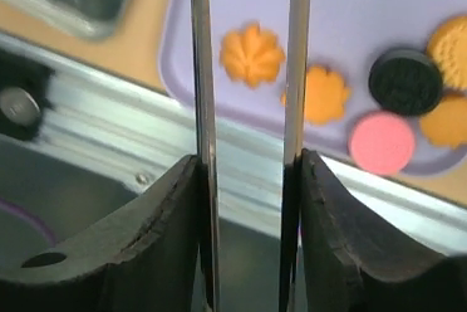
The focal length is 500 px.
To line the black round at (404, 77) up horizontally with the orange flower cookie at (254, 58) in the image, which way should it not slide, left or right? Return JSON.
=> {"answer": "right"}
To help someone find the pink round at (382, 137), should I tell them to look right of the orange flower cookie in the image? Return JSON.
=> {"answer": "yes"}
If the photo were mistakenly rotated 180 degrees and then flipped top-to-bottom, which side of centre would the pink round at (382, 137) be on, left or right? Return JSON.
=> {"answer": "left"}
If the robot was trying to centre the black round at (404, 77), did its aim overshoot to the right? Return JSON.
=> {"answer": "no"}
